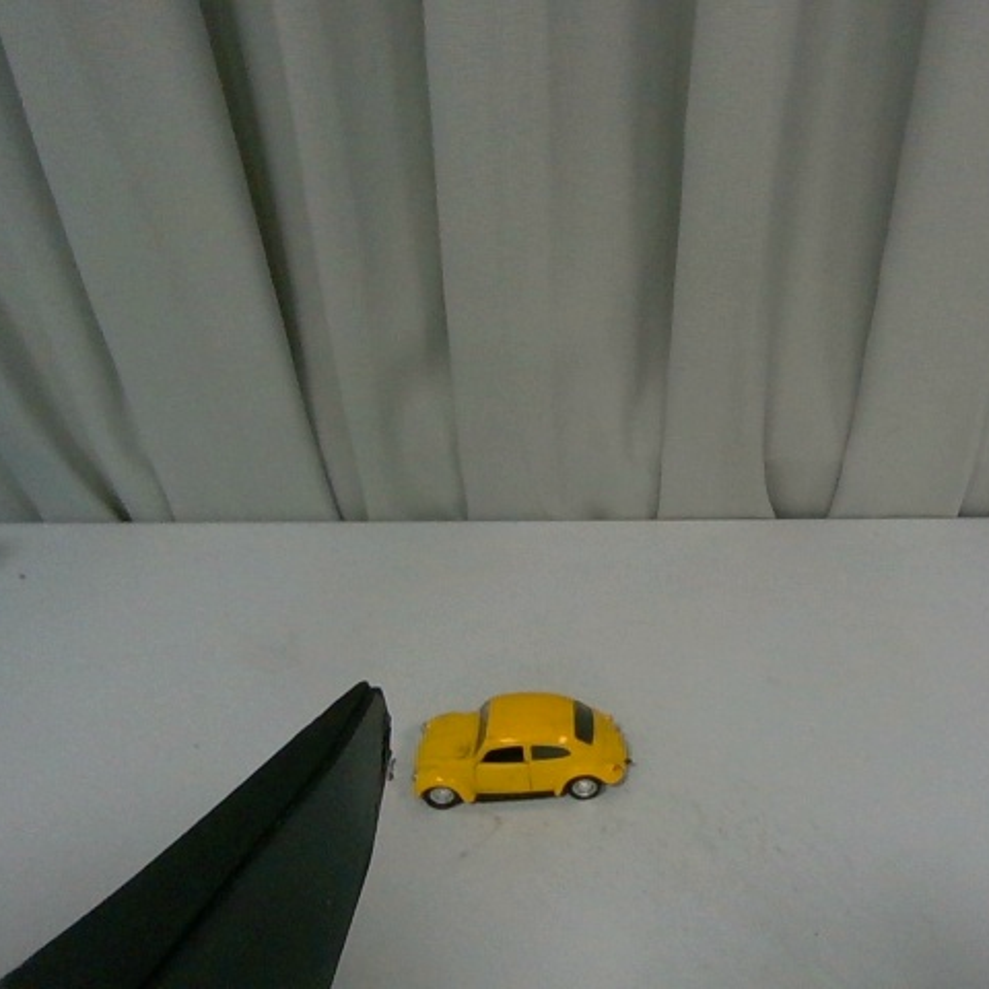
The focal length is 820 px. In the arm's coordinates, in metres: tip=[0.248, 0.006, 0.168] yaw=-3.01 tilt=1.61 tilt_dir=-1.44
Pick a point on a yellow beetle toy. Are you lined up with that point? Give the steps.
Yellow beetle toy: at (524, 748)
Spot straight below the gripper: below the image
Gap right in the image ≈ -0.055 m
Gap up in the image ≈ 0.198 m
Image right, in the arm's axes = (cos(yaw), sin(yaw)) = (cos(-3.01), sin(-3.01)) = (-0.991, -0.131)
Image up, in the arm's axes = (-sin(yaw), cos(yaw)) = (0.131, -0.991)
Move = gap right * image right + gap up * image up = -0.055 * (-0.991, -0.131) + 0.198 * (0.131, -0.991) = (0.080, -0.189) m
Target = tip + move = (0.248, 0.006) + (0.080, -0.189) = (0.328, -0.183) m
Distance to move = sqrt(0.080^2 + (-0.189)^2) = 0.205 m
Lined up (within 0.02 m)? 0.205 >= 0.02, so no
